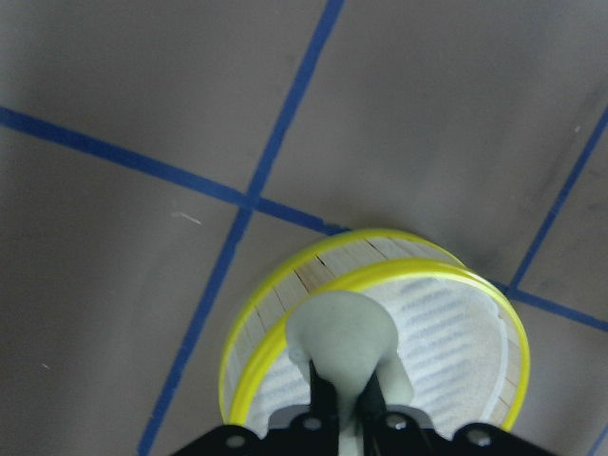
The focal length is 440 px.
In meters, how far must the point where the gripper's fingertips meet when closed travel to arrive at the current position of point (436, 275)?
0.14

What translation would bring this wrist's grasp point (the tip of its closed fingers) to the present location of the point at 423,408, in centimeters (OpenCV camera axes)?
(8.1, 8.7, 19.3)

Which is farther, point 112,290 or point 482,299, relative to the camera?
point 482,299

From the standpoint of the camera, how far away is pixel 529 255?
0.38m

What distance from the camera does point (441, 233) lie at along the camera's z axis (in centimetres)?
34.0

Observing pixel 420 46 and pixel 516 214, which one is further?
pixel 516 214

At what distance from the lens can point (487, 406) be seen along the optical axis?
0.36m

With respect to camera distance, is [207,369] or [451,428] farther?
[451,428]

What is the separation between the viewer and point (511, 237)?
36.2 cm

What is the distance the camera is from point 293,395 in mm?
300

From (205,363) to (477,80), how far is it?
279mm

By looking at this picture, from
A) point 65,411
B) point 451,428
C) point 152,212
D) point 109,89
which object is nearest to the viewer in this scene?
point 109,89

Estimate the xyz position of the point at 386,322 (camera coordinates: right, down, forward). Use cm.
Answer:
(2.6, 3.2, 14.9)

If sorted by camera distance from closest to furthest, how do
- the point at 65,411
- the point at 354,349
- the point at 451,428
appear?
the point at 354,349 < the point at 65,411 < the point at 451,428

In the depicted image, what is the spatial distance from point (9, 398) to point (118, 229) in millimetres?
134

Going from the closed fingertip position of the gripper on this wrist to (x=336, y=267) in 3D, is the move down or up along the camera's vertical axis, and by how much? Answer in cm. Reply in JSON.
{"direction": "up", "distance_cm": 3.2}

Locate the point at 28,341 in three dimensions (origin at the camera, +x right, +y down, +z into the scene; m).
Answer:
(-0.175, 0.072, 0.274)

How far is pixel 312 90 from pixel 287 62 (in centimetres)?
2.3

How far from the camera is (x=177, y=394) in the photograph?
316mm

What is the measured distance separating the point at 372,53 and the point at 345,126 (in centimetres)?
4.9

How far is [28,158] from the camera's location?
0.24m

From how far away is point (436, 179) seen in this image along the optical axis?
32.4cm

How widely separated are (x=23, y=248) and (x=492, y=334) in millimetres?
329

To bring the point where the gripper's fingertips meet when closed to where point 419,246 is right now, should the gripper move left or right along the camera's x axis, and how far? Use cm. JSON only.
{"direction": "right", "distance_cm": 6.8}

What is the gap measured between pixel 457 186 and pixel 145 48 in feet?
0.76

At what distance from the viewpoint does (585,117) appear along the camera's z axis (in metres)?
0.35

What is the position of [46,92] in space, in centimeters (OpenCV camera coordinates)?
(-14.1, -7.3, 23.6)
